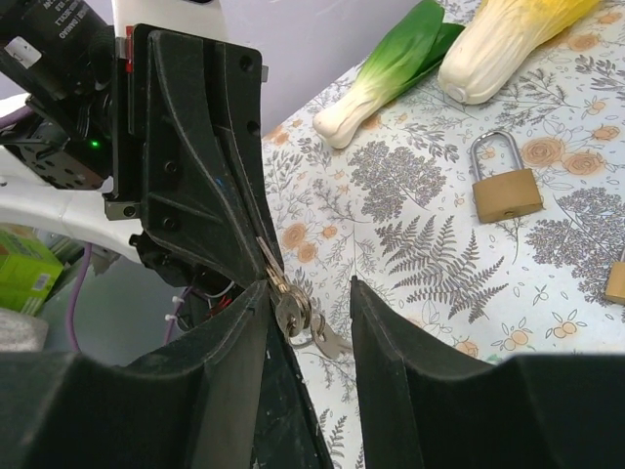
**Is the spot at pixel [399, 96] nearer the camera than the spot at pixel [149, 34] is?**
no

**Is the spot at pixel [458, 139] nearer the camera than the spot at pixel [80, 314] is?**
yes

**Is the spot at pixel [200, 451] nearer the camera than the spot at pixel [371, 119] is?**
yes

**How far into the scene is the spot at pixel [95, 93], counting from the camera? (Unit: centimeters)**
24.1 centimetres

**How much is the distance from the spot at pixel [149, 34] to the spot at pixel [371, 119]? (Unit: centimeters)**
43.3 centimetres

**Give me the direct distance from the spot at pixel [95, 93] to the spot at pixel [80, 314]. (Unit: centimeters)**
61.3 centimetres

